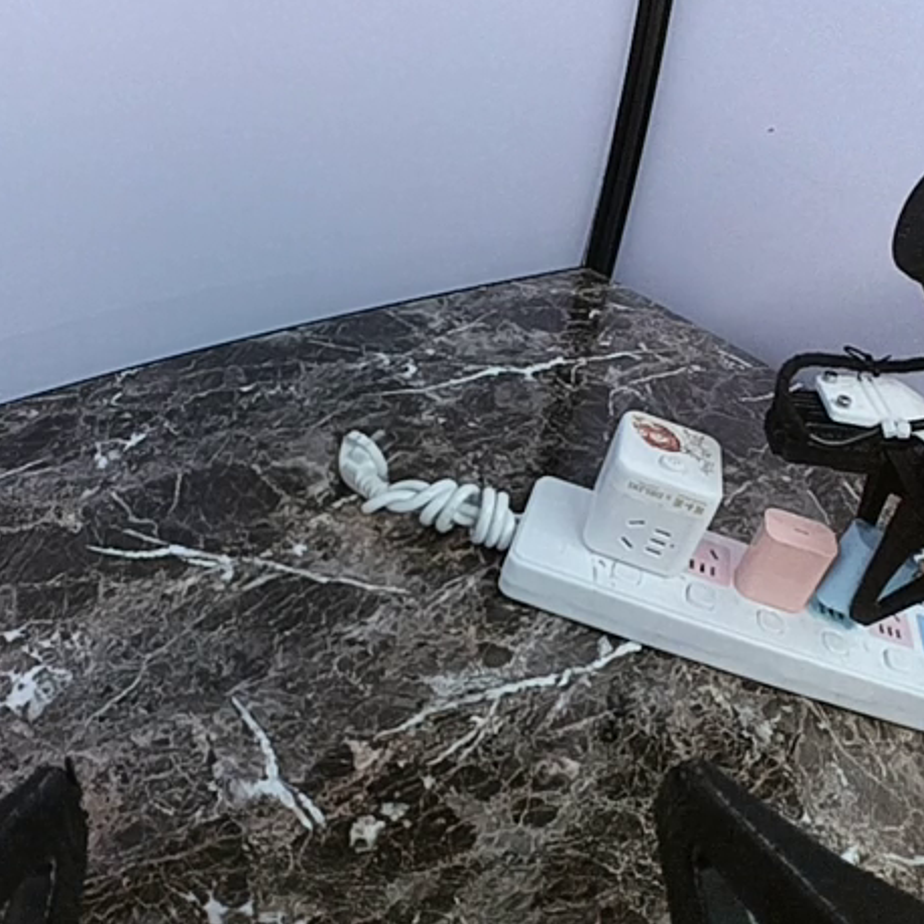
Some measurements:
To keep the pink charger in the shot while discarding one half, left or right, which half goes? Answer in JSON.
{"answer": "left"}
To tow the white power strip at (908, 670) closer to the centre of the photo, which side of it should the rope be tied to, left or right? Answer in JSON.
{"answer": "left"}
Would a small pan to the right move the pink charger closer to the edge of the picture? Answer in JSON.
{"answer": "no"}
